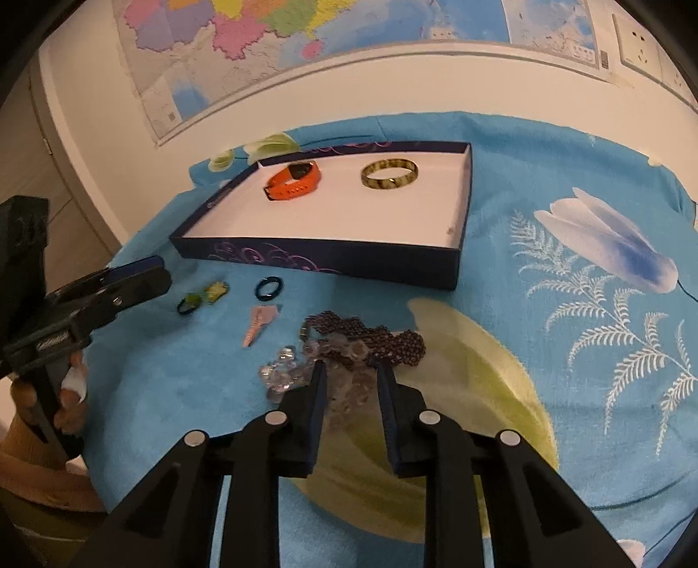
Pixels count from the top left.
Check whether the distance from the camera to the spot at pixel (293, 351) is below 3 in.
no

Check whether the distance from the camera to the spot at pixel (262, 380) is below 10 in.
yes

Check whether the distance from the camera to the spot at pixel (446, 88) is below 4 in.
no

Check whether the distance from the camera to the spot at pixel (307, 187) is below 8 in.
no

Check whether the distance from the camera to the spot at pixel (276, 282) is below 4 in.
no

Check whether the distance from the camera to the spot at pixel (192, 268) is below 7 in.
no

